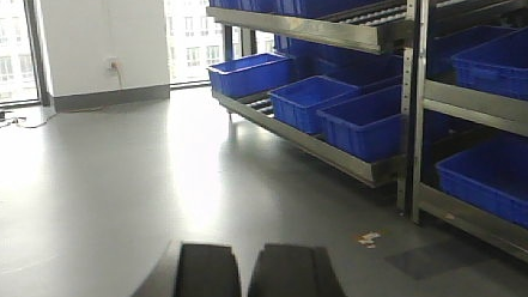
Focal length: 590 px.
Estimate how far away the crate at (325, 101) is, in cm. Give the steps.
True size ≈ 43.0 cm
Opposite edges: (275, 118), (359, 90)
Size in the image = √((359 - 275)² + (118 - 90)²) = 89 px
Distance = focal length × true size / size in the image = 590 × 43.0 / 89 = 285.1 cm
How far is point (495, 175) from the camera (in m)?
2.157
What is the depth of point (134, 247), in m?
2.175
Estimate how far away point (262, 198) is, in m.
2.567
